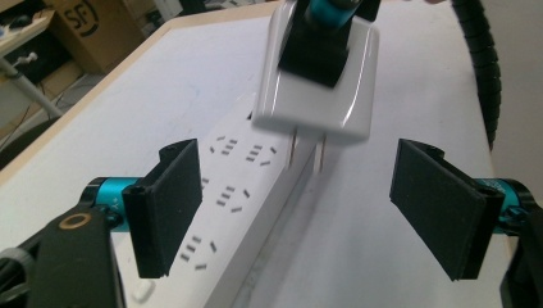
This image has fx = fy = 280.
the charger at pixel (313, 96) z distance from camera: 0.108 metres
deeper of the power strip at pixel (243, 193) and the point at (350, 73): the power strip at pixel (243, 193)
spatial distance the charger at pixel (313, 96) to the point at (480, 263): 0.073 metres
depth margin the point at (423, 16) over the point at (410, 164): 0.254 metres
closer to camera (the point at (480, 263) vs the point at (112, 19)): the point at (480, 263)
